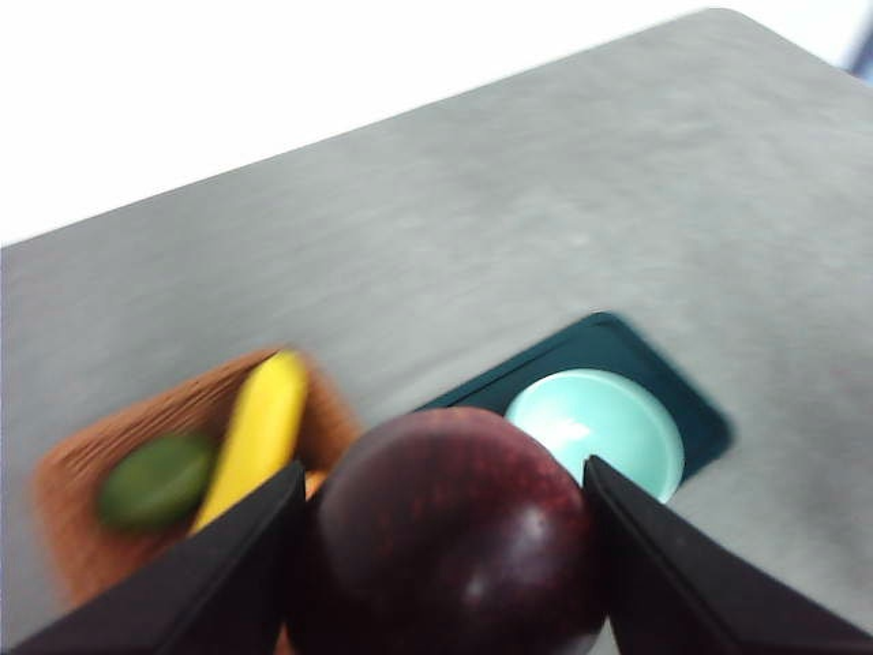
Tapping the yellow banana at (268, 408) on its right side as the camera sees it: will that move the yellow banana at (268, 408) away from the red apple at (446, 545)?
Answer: yes
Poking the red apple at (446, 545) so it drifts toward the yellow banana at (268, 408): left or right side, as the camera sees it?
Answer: right
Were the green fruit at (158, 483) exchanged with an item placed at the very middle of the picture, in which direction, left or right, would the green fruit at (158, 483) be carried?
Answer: right
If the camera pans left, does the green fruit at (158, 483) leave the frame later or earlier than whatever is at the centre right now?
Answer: later
